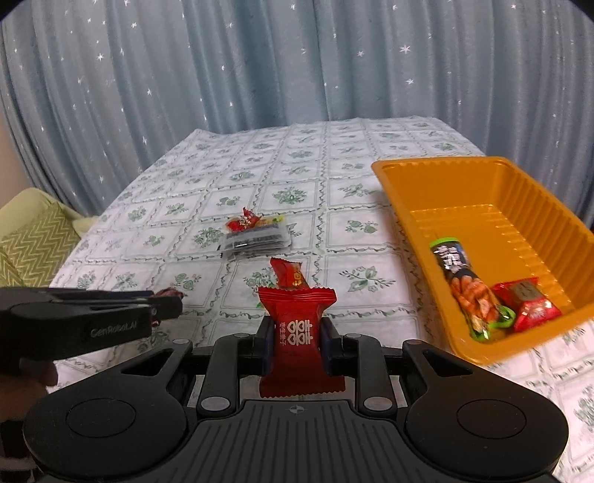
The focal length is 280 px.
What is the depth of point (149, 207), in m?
0.486
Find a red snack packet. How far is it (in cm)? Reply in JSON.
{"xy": [297, 371], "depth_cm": 12.0}
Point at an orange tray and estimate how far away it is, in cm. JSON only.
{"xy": [514, 232], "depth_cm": 27.8}
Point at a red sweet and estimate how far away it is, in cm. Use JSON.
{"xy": [289, 275], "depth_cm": 26.8}
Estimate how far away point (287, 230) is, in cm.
33.0
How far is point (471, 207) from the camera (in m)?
0.331
